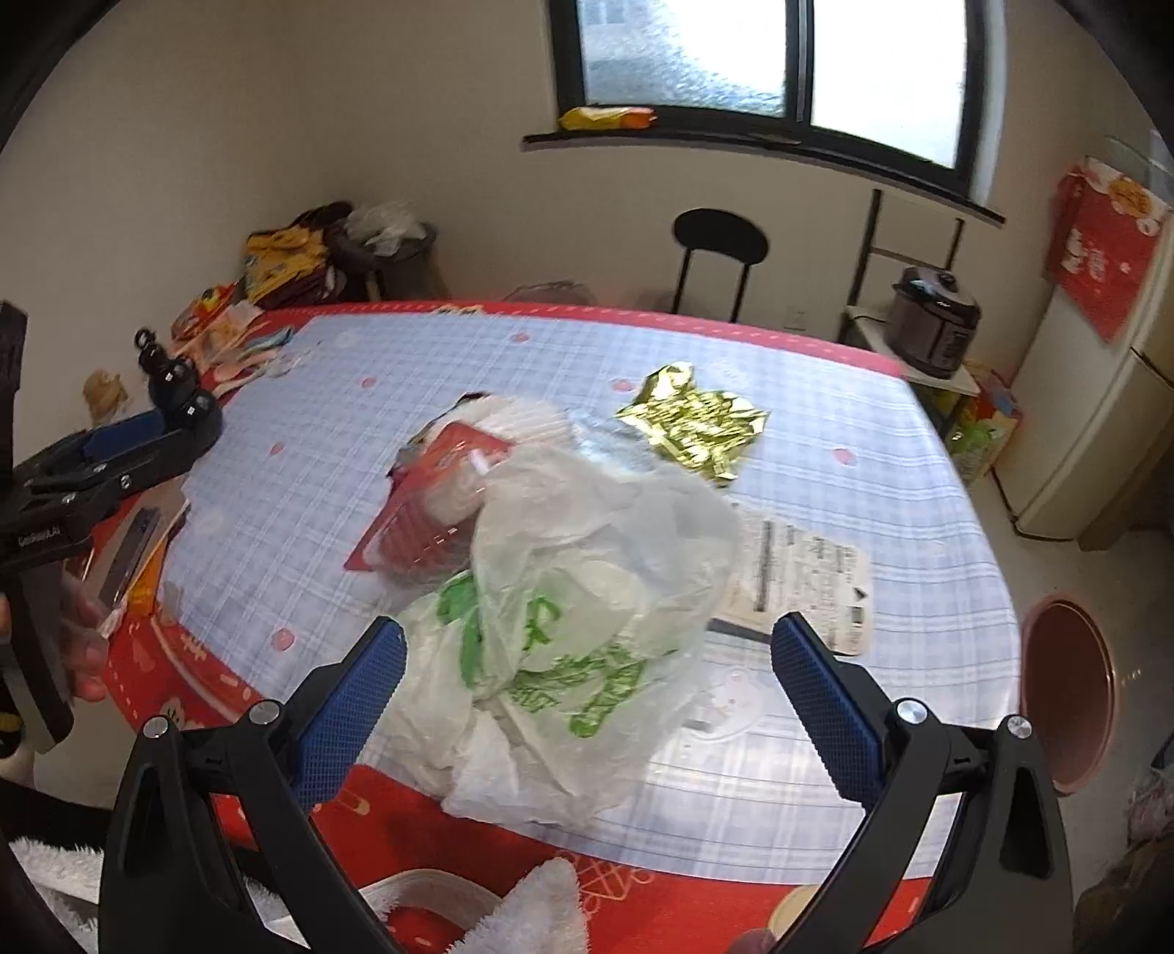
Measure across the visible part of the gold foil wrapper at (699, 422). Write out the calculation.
Actual size ~ 12.3 cm
Endpoints: (642, 387), (742, 449)
Size in pixels = sqrt((742 - 642)**2 + (449 - 387)**2) = 118 px
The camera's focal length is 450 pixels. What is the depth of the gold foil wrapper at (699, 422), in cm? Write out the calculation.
Distance from the camera = focal length * actual size / size in pixels = 450 * 12.3 / 118 = 46.9 cm
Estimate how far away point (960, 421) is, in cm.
113.3
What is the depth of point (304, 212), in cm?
105.6
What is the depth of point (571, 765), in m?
0.244
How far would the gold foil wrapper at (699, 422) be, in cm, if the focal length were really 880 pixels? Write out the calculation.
Distance from the camera = focal length * actual size / size in pixels = 880 * 12.3 / 118 = 91.7 cm
